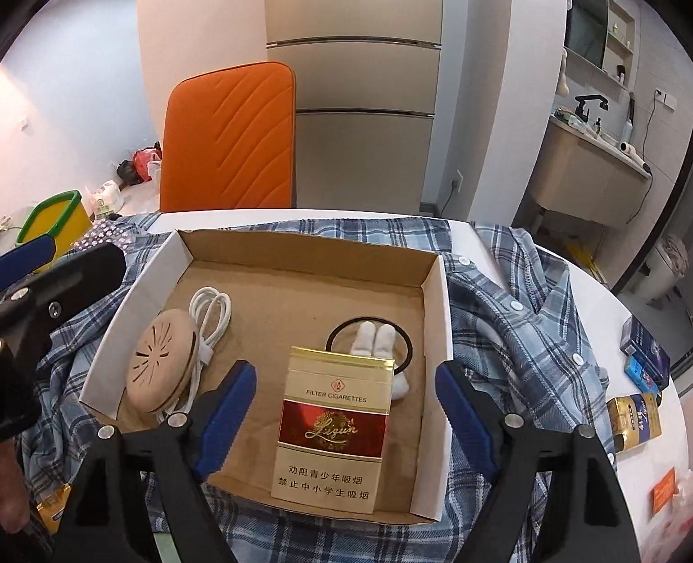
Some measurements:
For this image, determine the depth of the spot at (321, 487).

0.11 meters

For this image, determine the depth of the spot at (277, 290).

0.23 meters

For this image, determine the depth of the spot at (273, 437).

0.15 meters

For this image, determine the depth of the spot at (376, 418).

0.13 meters

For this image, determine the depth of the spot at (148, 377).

0.14 meters

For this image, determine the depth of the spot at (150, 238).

0.28 meters

